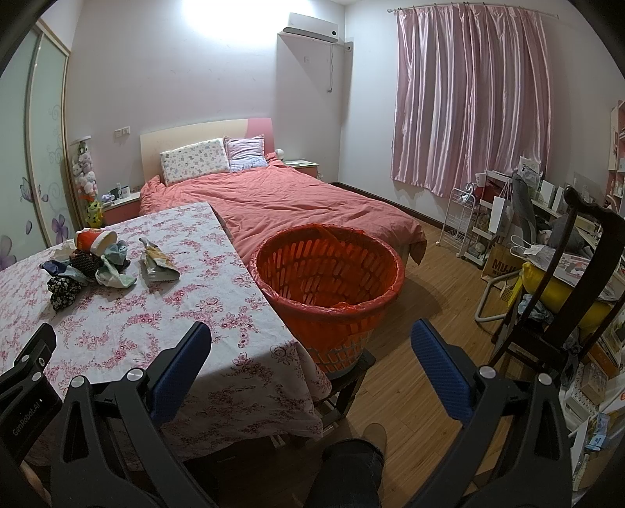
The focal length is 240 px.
What's the distance from my viewpoint to the spot at (290,172)? Reply in plain English.
2.16 metres from the camera.

From this vantage point, how far off is the spot at (480,291)? Reply in plain English.
It's roughly 1.45 metres from the lens.

In the actual world, the spot at (290,172) is how far from the spot at (269,217)? Reply in plain English.
It's about 1.08 metres.

Is the spot at (269,217) more distant from the camera than 3 metres? (Y/N)
N

Which one is more in the foreground, the spot at (175,294) or the spot at (452,175)? Reply in plain English.
The spot at (175,294) is in front.

Of the spot at (323,173) and the spot at (288,213), is the latter farther from the camera? (Y/N)
N

How far from the spot at (452,175) is the spot at (288,213)? Reply in plain English.
~1.79 metres

